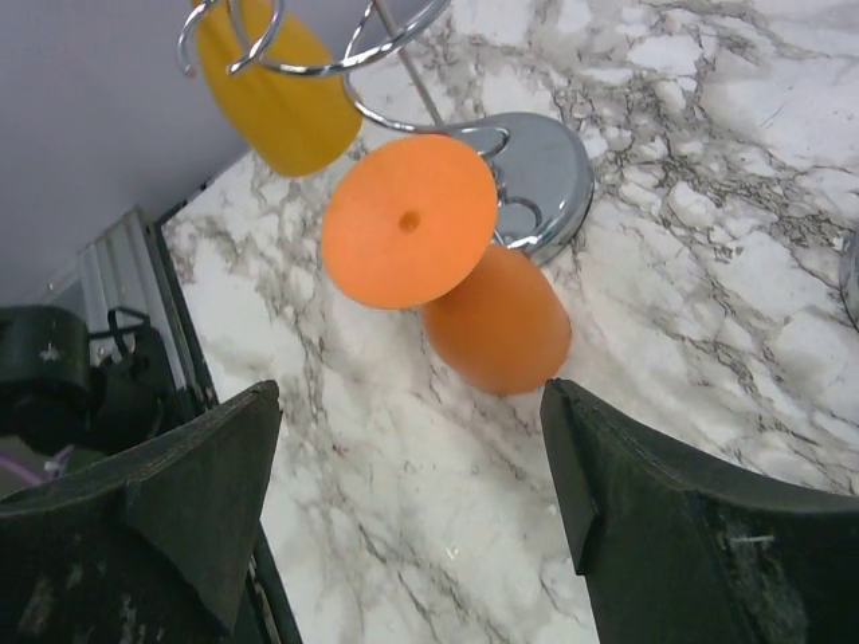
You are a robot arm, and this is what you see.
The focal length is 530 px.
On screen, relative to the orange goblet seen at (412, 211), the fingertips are lower.
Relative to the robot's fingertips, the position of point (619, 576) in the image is lower.
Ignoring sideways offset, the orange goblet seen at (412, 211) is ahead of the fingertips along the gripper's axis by 0.09 m.
